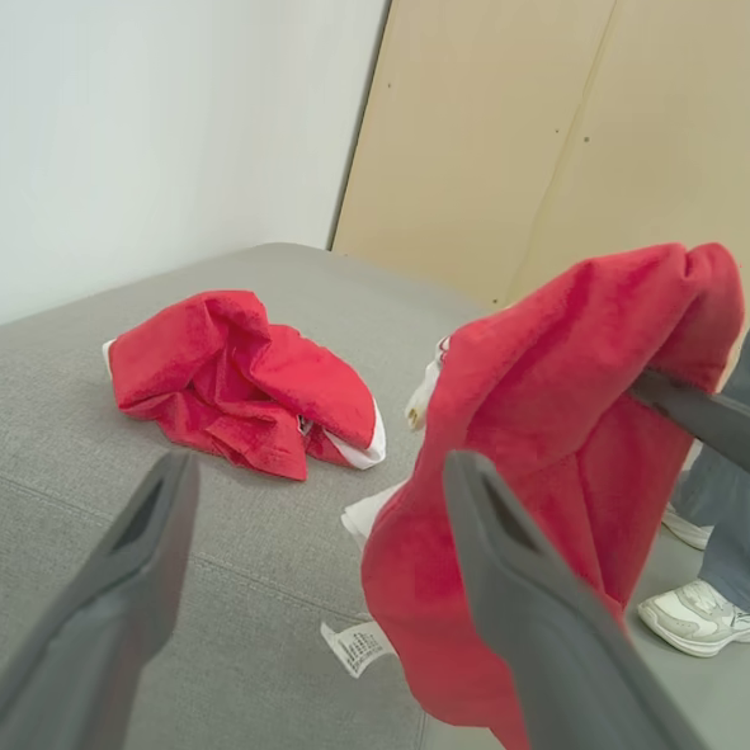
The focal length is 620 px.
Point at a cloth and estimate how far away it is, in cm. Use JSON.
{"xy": [246, 391], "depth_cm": 47.3}
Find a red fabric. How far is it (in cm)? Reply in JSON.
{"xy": [641, 309], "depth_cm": 19.4}
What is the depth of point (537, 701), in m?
0.073
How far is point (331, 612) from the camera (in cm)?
40.6
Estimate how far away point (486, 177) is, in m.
1.579
